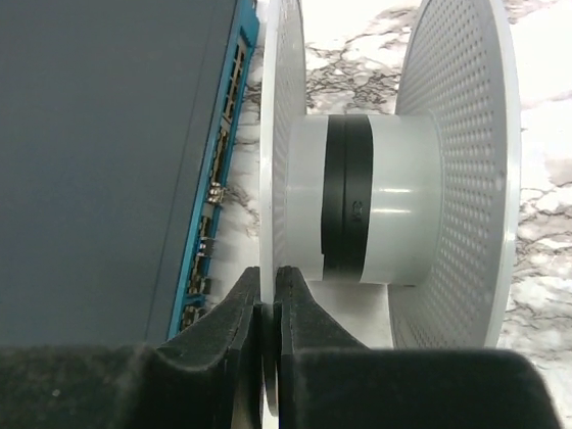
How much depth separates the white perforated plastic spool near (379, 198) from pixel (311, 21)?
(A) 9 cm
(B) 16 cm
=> (B)
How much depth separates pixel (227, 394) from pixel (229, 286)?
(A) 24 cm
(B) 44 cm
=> (A)
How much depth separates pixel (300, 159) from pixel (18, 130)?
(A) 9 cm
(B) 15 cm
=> (B)
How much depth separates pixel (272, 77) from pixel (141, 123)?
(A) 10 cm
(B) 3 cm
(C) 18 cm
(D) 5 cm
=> (C)
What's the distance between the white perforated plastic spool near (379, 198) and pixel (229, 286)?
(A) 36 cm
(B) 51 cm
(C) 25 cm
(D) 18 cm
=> (D)
